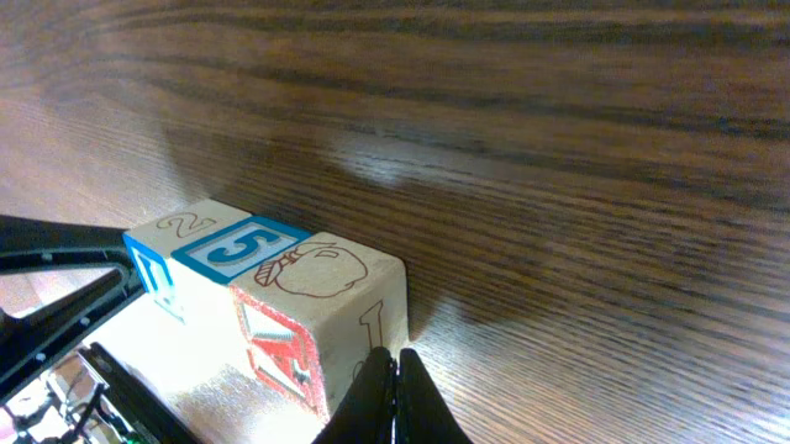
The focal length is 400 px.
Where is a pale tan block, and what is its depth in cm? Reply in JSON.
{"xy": [322, 295], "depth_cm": 8.7}
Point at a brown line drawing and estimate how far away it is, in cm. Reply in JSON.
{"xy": [286, 271], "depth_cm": 9.7}
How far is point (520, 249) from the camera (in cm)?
7.7
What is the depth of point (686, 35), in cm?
5.0
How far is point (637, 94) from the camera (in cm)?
5.6
